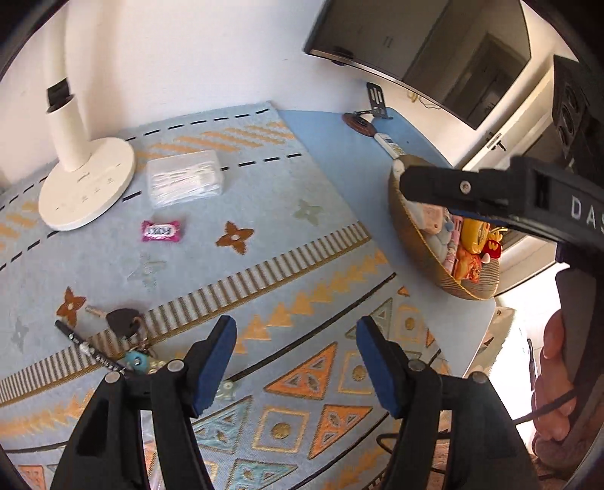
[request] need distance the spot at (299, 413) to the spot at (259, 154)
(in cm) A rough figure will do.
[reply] about 33 cm
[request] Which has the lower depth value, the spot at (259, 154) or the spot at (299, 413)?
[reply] the spot at (299, 413)
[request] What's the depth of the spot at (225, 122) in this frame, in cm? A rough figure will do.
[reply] about 33 cm
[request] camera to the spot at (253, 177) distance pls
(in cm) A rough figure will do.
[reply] about 29 cm
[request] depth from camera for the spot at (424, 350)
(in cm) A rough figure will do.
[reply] about 25 cm
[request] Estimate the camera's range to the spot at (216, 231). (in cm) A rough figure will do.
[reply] about 24 cm
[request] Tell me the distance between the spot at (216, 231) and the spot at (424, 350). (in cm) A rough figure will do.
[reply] about 29 cm
